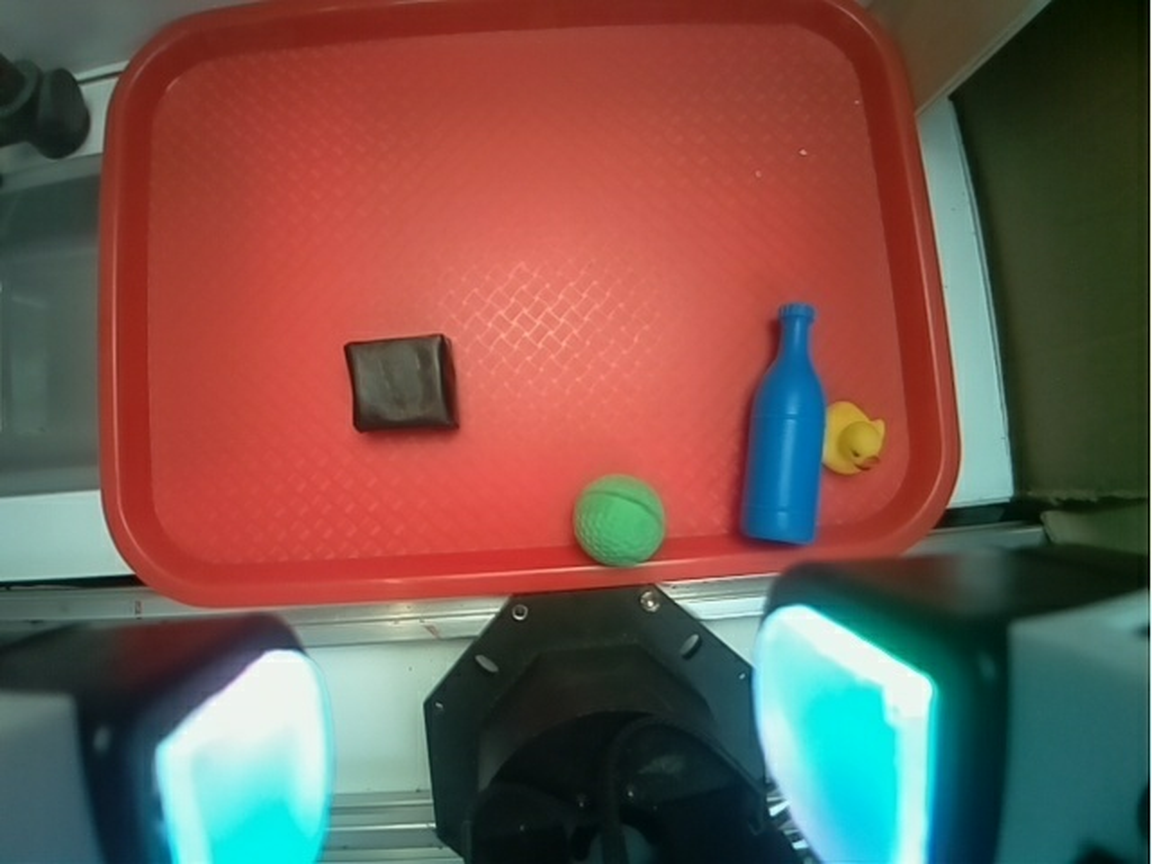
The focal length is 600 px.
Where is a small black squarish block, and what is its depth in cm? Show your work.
Position in the image: (398, 382)
Opposite edges: (351, 390), (453, 381)
Size in the image = sqrt((453 - 351)^2 + (390 - 381)^2) = 102 px
Real size ≈ 4.7 cm
Distance = focal length * real size / size in the image = 600 * 4.7 / 102 = 27.6 cm
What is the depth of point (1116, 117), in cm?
21.2
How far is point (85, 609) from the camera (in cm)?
28.5
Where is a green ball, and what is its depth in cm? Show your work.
Position in the image: (621, 519)
Opposite edges: (573, 521), (665, 521)
Size in the image = 665 - 573 = 92 px
Real size ≈ 4.0 cm
Distance = focal length * real size / size in the image = 600 * 4.0 / 92 = 26.1 cm
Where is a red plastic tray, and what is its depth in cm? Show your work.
Position in the image: (504, 107)
Opposite edges: (100, 310), (938, 273)
Size in the image = sqrt((938 - 100)^2 + (310 - 273)^2) = 839 px
Real size ≈ 41.5 cm
Distance = focal length * real size / size in the image = 600 * 41.5 / 839 = 29.7 cm
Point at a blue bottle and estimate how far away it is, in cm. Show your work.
Position in the image: (787, 432)
Opposite edges: (776, 543), (800, 303)
Size in the image = sqrt((800 - 776)^2 + (543 - 303)^2) = 241 px
Real size ≈ 11.1 cm
Distance = focal length * real size / size in the image = 600 * 11.1 / 241 = 27.6 cm
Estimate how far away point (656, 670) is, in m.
0.248
